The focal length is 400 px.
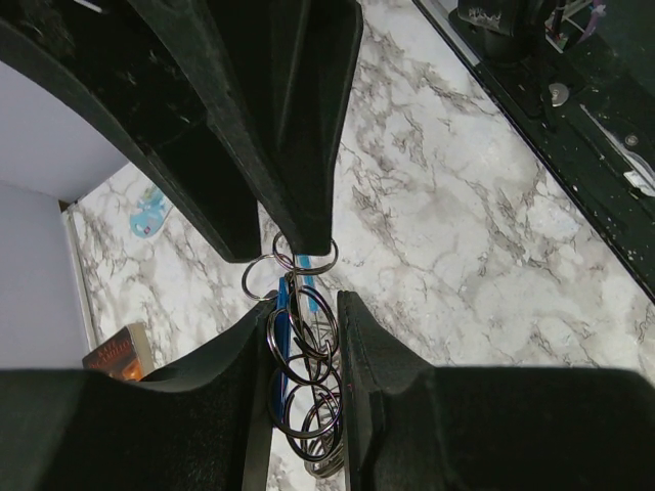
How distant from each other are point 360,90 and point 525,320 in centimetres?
38.2

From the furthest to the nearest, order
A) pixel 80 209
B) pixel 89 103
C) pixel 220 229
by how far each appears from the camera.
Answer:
1. pixel 80 209
2. pixel 220 229
3. pixel 89 103

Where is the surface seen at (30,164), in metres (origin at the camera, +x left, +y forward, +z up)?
(0.538, 0.709, 0.155)

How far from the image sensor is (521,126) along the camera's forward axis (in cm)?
48.6

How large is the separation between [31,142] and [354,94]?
55.4 cm

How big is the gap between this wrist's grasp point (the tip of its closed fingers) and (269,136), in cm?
6.4

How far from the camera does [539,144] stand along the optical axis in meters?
0.47

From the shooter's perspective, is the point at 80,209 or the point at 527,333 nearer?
the point at 527,333

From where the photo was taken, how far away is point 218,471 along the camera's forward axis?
0.07m

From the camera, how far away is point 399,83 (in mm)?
561

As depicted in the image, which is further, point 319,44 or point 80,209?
point 80,209

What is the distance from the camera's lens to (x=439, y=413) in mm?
34

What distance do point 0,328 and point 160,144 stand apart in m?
0.65

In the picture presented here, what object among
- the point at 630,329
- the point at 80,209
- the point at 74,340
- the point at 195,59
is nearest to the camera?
the point at 195,59

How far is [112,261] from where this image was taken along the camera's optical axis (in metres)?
0.70

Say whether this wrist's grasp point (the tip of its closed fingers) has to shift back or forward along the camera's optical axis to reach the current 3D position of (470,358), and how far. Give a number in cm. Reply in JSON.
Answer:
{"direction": "forward", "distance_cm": 30.3}

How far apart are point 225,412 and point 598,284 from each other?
0.47 m

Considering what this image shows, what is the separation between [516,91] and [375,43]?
22.1 centimetres

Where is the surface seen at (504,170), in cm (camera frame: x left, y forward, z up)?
(-20.8, 48.2, 9.7)

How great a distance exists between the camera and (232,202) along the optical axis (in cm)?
14.3

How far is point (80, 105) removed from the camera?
0.383ft

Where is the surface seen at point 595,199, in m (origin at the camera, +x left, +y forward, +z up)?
(-0.292, 0.440, 0.056)

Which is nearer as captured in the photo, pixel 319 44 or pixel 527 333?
pixel 319 44

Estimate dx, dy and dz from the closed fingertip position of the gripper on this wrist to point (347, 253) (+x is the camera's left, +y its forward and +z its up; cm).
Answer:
(-2.9, 38.7, 1.5)

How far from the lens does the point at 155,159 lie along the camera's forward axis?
0.12 meters

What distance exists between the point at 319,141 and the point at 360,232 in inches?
16.14

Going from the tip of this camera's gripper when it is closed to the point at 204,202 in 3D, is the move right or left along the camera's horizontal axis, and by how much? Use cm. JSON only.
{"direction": "left", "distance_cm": 3.5}
